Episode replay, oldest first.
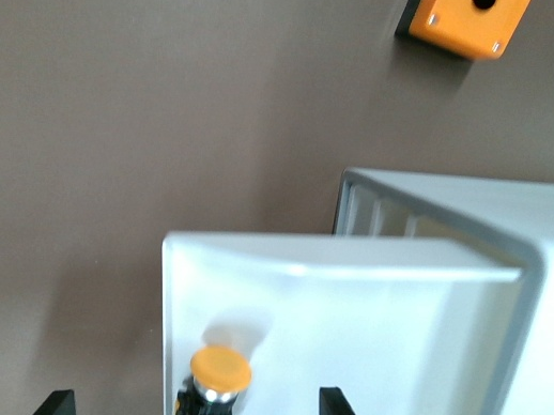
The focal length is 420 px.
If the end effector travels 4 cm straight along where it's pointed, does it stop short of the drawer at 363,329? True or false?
True
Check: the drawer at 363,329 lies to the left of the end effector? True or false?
False
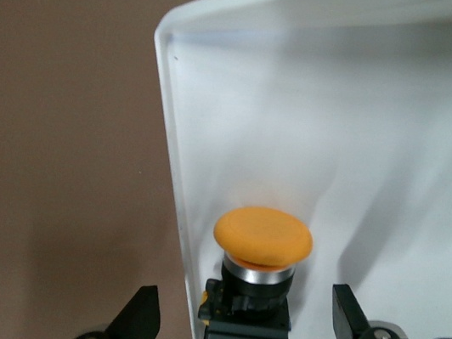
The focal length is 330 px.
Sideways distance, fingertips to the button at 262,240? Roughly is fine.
1 cm to the right
